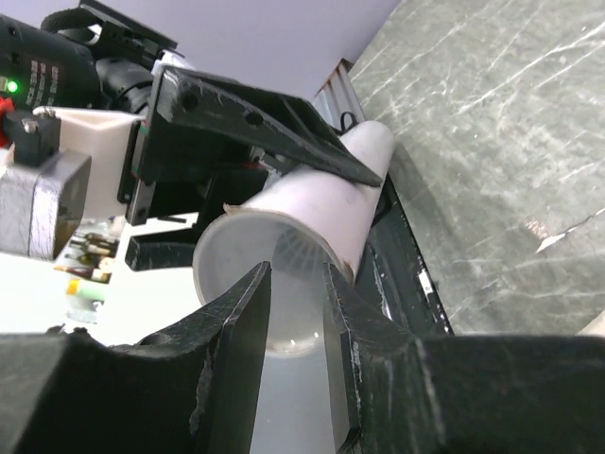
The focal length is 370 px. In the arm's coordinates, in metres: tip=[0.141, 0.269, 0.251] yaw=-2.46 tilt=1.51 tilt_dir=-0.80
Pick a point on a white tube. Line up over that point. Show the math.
White tube: pixel (309, 221)
Where the gripper would land: (584, 357)
Offset right in the image ≈ 0.013 m, ignoring height (the point only appears left of the landing spot because of the viewpoint)
Offset up in the image ≈ 0.015 m
Image right, in the arm's axes = (cos(yaw), sin(yaw)) = (cos(-2.46), sin(-2.46)) = (-0.777, -0.630)
Image up, in the arm's axes = (-sin(yaw), cos(yaw)) = (0.630, -0.777)
Move = offset right * image right + offset up * image up = 0.013 * (-0.777, -0.630) + 0.015 * (0.630, -0.777) = (-0.001, -0.020) m
Goal = tip + move = (0.141, 0.269) + (-0.001, -0.020) = (0.140, 0.249) m
Distance to move = sqrt((-0.001)^2 + (-0.020)^2) = 0.02002 m
Lined up already (within 0.02 m)? 0.02002 >= 0.02, so no
